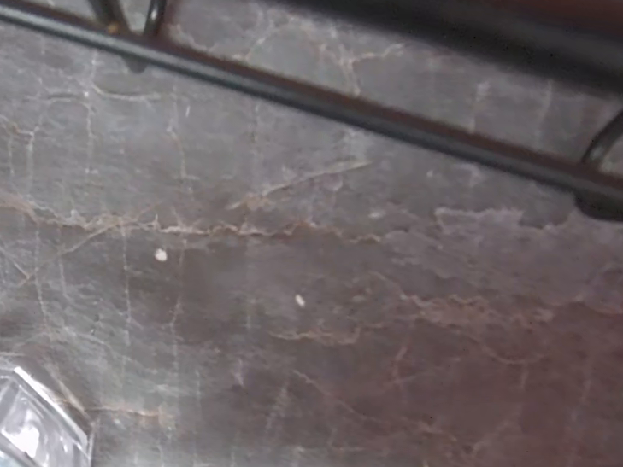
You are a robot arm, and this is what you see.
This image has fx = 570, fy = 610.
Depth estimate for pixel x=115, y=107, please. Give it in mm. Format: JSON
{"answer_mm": 152}
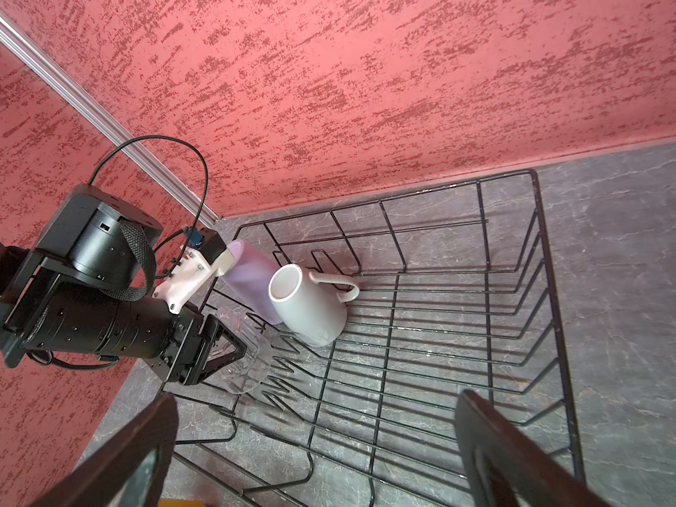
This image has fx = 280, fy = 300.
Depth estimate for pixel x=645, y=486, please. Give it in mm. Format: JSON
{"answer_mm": 246}
